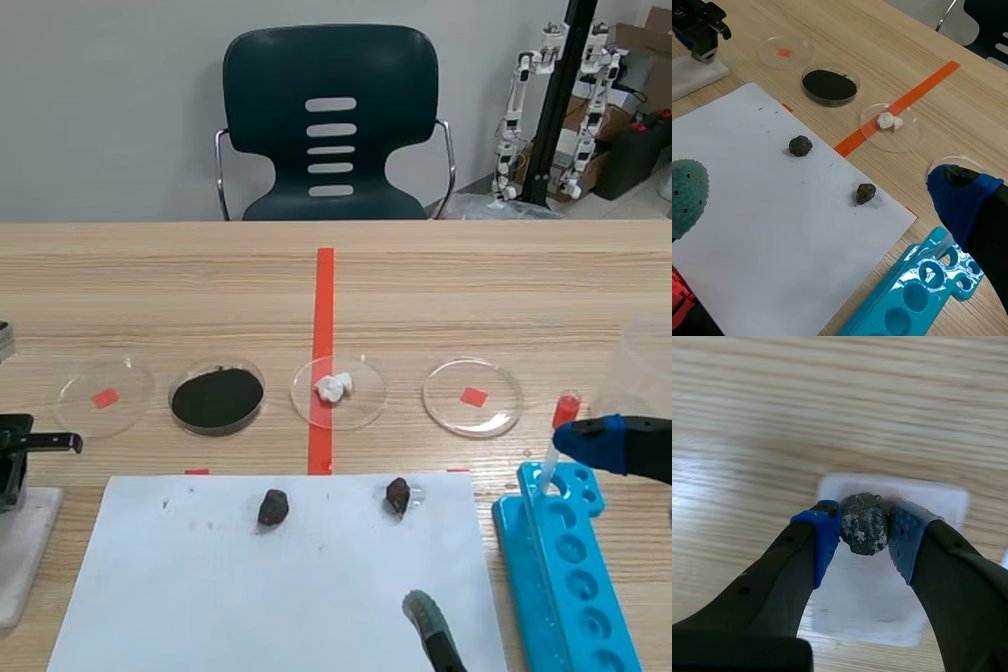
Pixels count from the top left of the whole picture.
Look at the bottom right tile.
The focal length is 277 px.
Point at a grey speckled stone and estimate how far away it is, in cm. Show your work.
Location: (864, 523)
Endpoints: (840, 523), (887, 523)
Span in the image = 887 − 840 = 47 px
Actual span ≈ 2.2 cm
Depth = focal length × actual span / span in the image = 277 × 2.2 / 47 = 13.0 cm
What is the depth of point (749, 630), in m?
0.063
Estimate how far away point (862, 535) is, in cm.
12.9
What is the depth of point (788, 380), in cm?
10.8
